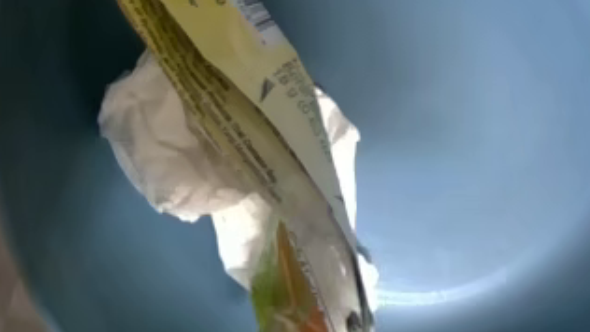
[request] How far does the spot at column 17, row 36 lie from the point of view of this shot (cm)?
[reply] 12.4 cm.
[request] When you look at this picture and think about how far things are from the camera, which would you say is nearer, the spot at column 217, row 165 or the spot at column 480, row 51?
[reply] The spot at column 217, row 165.
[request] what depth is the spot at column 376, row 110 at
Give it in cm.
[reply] 17.6 cm.
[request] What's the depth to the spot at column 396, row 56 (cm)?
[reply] 17.4 cm.
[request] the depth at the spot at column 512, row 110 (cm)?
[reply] 17.8 cm.
